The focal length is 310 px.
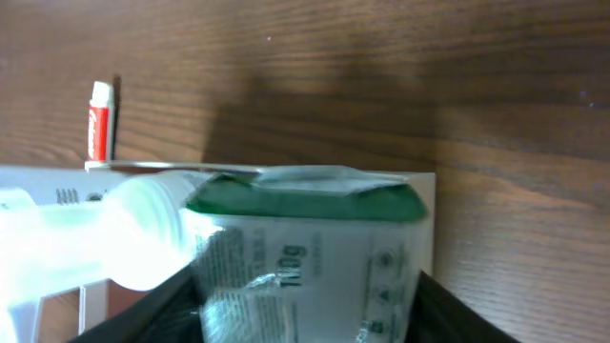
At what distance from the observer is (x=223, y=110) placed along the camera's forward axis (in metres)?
0.257

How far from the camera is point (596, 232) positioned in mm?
145

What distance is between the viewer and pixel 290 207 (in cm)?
6.9

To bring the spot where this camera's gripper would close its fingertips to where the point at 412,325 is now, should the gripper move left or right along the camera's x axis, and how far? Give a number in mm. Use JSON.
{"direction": "right", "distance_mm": 27}

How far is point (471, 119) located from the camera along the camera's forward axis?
0.558 feet

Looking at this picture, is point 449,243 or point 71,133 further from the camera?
point 71,133

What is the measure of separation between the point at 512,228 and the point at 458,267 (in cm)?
3.5

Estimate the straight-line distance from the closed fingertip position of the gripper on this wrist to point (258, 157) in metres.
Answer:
0.155

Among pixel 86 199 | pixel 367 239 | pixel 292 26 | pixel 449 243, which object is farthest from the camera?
pixel 292 26

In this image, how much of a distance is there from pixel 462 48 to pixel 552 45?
0.132 ft

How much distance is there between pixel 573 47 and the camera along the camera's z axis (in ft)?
0.489

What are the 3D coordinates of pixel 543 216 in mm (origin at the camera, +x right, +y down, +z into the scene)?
(122, 24, 154)

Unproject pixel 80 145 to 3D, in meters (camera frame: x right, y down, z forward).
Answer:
(-0.264, -0.029, 0.364)

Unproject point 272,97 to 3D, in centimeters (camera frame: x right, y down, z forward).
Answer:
(-2.3, -5.5, 23.4)

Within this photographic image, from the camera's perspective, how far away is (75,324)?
0.367m

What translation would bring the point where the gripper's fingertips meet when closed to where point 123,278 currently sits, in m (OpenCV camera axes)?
(-0.067, 0.006, 0.021)

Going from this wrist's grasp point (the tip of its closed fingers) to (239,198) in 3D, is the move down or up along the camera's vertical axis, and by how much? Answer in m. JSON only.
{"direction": "up", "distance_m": 0.028}

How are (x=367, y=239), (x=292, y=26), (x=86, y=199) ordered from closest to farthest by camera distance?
(x=367, y=239)
(x=86, y=199)
(x=292, y=26)

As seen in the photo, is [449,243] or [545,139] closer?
[545,139]

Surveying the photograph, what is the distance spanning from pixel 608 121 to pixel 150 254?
0.207 metres

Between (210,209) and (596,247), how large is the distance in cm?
17.9

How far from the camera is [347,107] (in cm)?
20.5

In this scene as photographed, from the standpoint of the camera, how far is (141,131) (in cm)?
30.9

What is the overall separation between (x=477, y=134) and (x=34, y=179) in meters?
0.218

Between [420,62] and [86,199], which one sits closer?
[86,199]

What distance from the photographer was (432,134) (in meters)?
0.180
